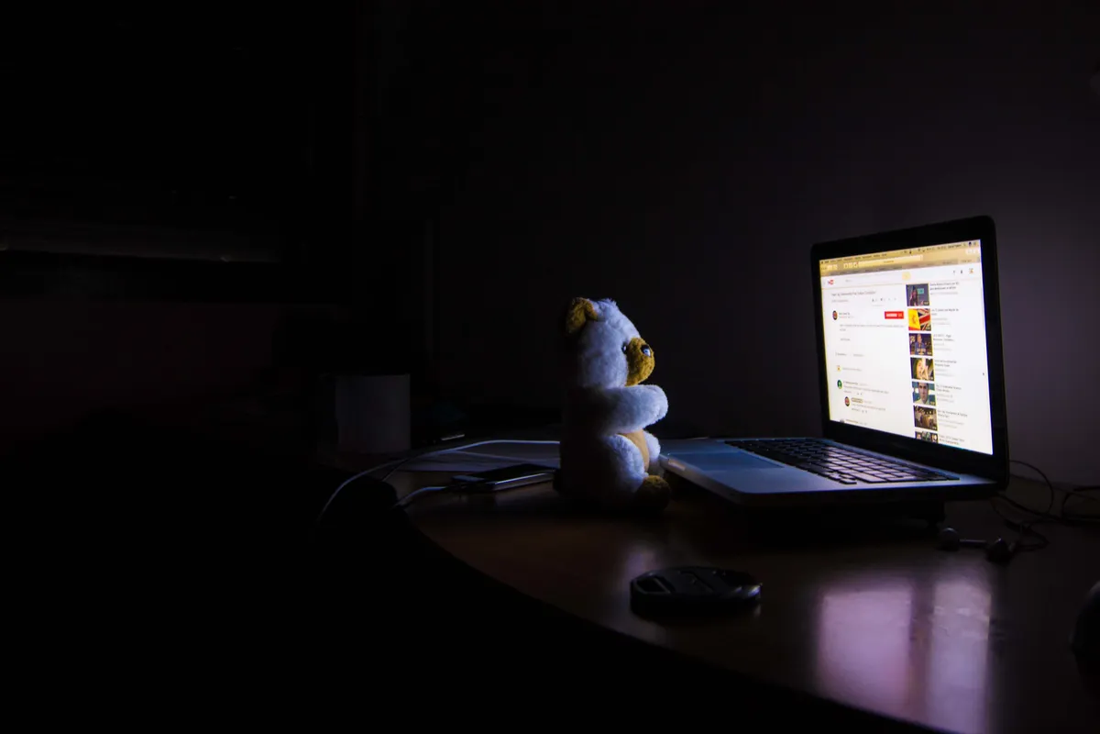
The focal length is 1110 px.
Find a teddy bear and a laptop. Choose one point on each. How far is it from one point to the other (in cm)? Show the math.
Teddy bear: at (610, 413), depth: about 97.2 cm
Laptop: at (885, 382), depth: about 103.4 cm
Gap in the image plane: about 26.0 cm
Depth gap = 103.4 - 97.2 = 6.2 cm
Distance = sqrt(gap in the image plane^2 + depth gap^2) = sqrt(26.0^2 + 6.2^2) = 26.7 cm
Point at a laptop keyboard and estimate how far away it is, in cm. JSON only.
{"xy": [838, 462], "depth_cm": 99.0}
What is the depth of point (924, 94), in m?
1.155
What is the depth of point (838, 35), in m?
1.246
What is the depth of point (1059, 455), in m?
1.062
